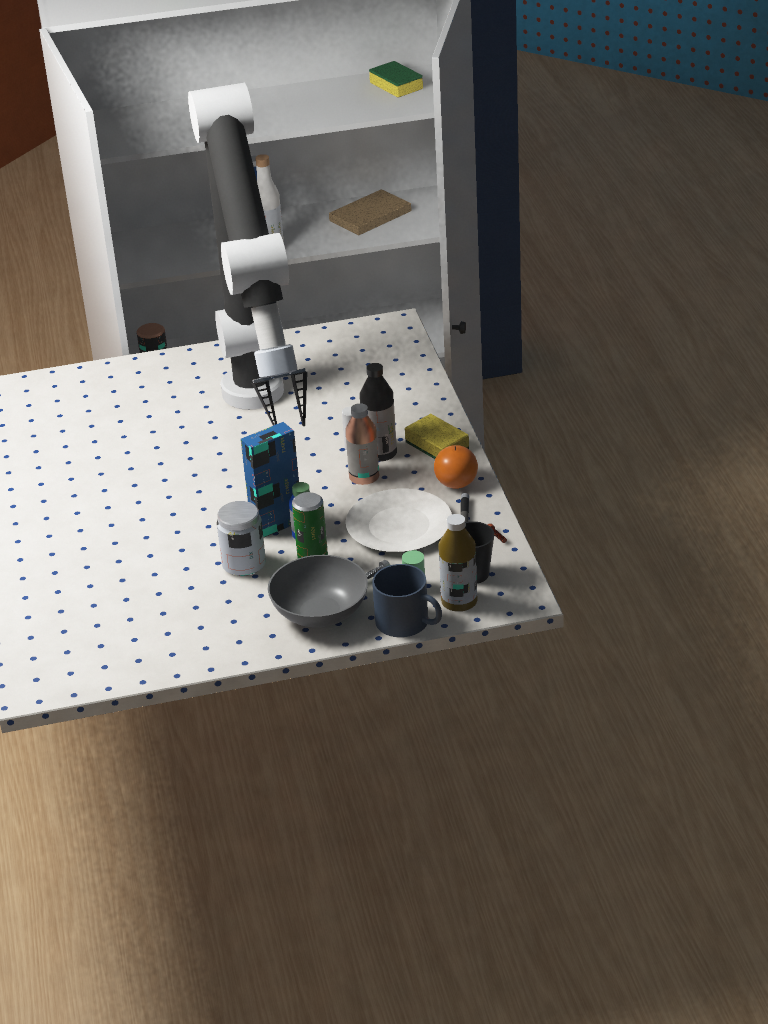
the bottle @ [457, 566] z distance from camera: 3.32 m
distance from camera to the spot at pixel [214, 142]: 3.57 m
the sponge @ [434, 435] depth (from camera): 3.75 m
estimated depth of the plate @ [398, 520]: 3.59 m
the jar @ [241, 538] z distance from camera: 3.43 m
